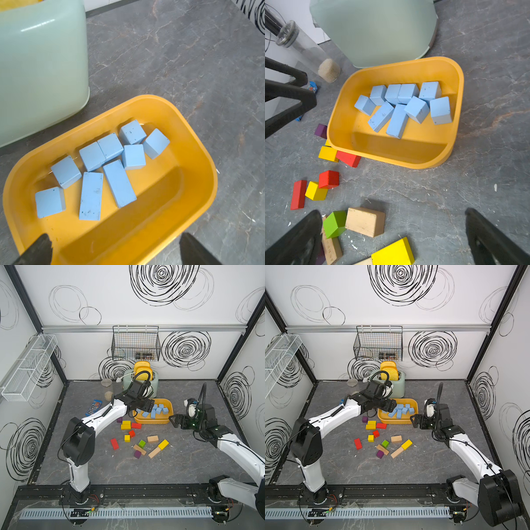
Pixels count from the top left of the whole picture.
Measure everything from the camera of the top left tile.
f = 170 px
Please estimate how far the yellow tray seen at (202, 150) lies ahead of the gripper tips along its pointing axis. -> 14.1 centimeters
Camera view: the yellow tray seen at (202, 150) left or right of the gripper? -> right
